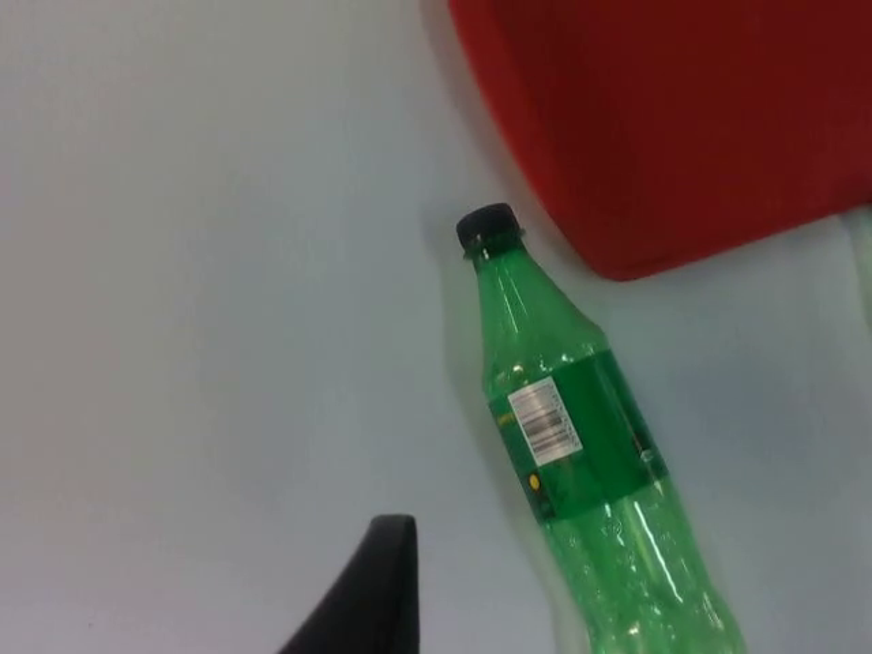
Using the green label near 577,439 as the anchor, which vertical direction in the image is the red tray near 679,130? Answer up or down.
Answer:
up
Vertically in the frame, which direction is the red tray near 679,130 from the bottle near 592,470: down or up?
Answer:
up
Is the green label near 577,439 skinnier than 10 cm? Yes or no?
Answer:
yes
